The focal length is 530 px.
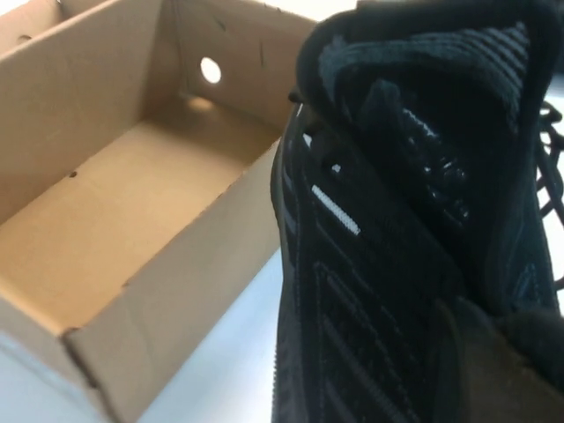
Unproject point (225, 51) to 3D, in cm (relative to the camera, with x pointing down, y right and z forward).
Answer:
(-16.5, -5.1, 51.4)

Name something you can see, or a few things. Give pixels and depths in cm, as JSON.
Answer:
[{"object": "open box", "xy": [133, 203], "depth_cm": 47.0}]

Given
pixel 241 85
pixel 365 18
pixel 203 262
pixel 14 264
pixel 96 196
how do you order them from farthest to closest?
pixel 241 85, pixel 96 196, pixel 14 264, pixel 203 262, pixel 365 18

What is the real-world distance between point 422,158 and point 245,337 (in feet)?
0.905

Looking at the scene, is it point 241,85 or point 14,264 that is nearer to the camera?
point 14,264

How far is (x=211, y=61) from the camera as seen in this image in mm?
533

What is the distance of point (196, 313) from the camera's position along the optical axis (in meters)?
0.349

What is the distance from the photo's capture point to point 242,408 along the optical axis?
353mm

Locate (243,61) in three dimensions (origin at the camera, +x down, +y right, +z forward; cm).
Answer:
(-15.4, -3.3, 51.0)

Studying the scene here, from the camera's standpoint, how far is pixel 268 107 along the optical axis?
20.91 inches

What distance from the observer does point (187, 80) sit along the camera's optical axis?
569mm

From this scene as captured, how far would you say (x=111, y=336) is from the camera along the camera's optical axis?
10.67 inches

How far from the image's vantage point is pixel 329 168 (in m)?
0.144

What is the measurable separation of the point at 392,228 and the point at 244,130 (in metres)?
0.421

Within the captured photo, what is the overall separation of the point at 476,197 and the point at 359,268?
0.036m

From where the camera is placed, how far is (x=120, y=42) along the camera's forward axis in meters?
0.480

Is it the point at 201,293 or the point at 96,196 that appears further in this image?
the point at 96,196

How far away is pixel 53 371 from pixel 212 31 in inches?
13.32
